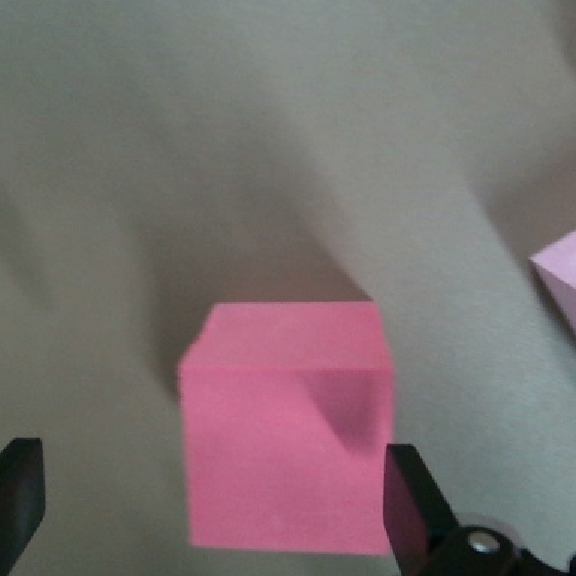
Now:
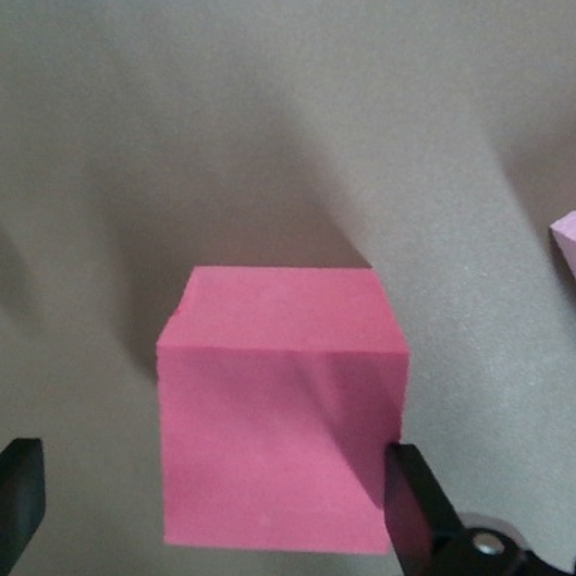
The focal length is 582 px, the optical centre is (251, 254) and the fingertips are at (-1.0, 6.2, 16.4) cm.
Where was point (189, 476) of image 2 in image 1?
[209, 483]
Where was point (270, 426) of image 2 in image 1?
[280, 438]
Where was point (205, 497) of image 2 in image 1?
[224, 502]
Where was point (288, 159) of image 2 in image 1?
[292, 199]
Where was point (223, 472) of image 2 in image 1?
[239, 479]
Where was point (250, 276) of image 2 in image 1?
[263, 307]
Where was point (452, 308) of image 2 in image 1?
[447, 336]
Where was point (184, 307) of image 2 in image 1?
[205, 335]
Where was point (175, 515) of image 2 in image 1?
[198, 518]
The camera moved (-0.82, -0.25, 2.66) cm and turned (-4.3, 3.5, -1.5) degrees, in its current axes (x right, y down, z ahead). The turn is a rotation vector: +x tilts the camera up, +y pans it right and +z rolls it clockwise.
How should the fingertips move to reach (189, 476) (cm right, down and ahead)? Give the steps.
Same point in image 1: (209, 483)
Lens distortion: small
Corrected for the turn = (209, 483) rotated by (4.3, -3.5, 1.5) degrees = (169, 434)
Disparity in y = 434 − 476 = -42 px
Pixels from centre = 434 − 254 = 180 px
Depth = (focal length × move down − pixels from centre × move ahead) ÷ disparity = (582 × (-0.25) − 180 × 2.66) ÷ (-42) = (-145.5 − 478.8) ÷ (-42) = -624.3 ÷ (-42) = 14.9 cm
Right of the camera = (x − centre x) × depth ÷ focal length = (189 − 251) × 14.9 ÷ 582 = -1.6 cm
Down from the camera = (y − centre y) × depth ÷ focal length = (476 − 254) × 14.9 ÷ 582 = 5.7 cm
From the fingertips = (right, down, depth) − fingertips = (-1.6, 5.7, 14.9) − (-1.0, 6.2, 16.4) = (-0.6, -0.5, -1.5) cm
If I closed now, would that point be between the fingertips? yes
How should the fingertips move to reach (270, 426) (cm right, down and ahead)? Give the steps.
Same point in image 1: (280, 438)
Lens distortion: small
Corrected for the turn = (280, 438) rotated by (4.3, -3.5, 1.5) degrees = (240, 391)
Disparity in y = 391 − 426 = -35 px
Pixels from centre = 391 − 254 = 137 px
Depth = (focal length × move down − pixels from centre × move ahead) ÷ disparity = (582 × (-0.25) − 137 × 2.66) ÷ (-35) = (-145.5 − 364.42) ÷ (-35) = -509.92 ÷ (-35) = 14.6 cm
Right of the camera = (x − centre x) × depth ÷ focal length = (270 − 251) × 14.6 ÷ 582 = 0.5 cm
Down from the camera = (y − centre y) × depth ÷ focal length = (426 − 254) × 14.6 ÷ 582 = 4.3 cm
From the fingertips = (right, down, depth) − fingertips = (0.5, 4.3, 14.6) − (-1.0, 6.2, 16.4) = (1.5, -1.9, -1.8) cm
If I closed now, would that point be between the fingertips? no
